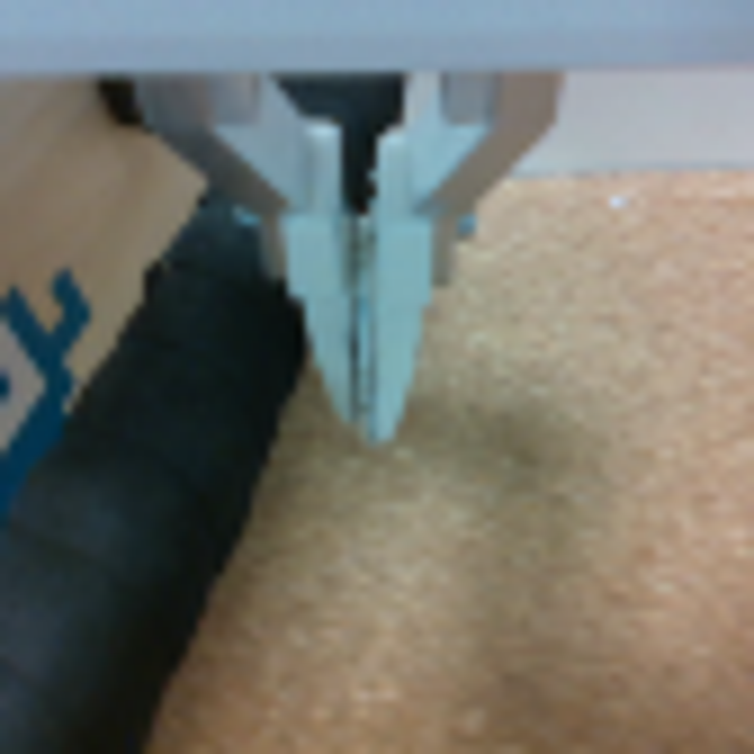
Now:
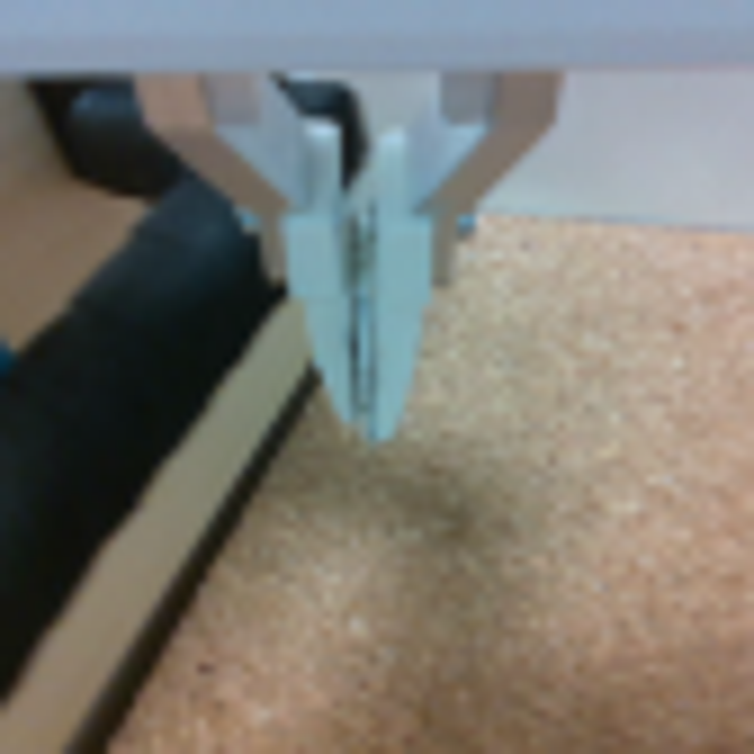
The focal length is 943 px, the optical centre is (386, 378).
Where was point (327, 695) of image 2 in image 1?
out of view
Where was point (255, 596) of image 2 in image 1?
out of view
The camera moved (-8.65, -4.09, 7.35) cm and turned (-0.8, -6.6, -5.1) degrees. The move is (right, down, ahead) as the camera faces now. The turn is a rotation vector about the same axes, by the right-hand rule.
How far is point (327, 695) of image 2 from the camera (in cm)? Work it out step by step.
Same point in image 1: out of view, so can't triangulate
Estimated depth ~ 26.4 cm
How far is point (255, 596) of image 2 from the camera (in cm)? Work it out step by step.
Same point in image 1: out of view, so can't triangulate
Estimated depth ~ 29.2 cm
